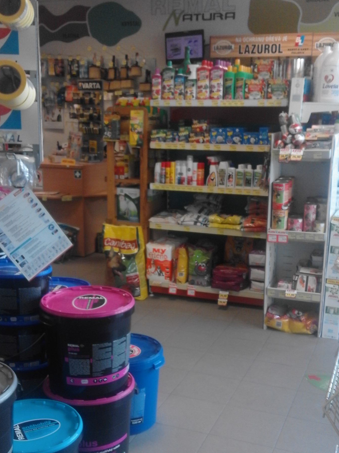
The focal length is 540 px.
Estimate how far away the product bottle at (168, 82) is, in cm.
389.0
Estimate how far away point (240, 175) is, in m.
3.813
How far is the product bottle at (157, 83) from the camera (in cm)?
392.5
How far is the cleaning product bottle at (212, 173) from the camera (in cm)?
390.4
